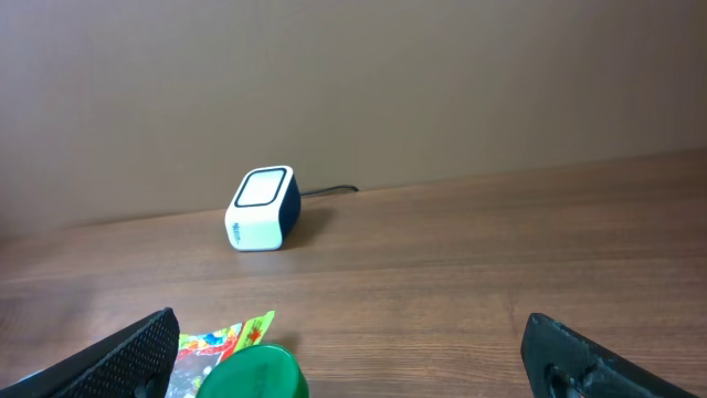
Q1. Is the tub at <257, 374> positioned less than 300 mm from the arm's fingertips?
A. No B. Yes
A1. B.

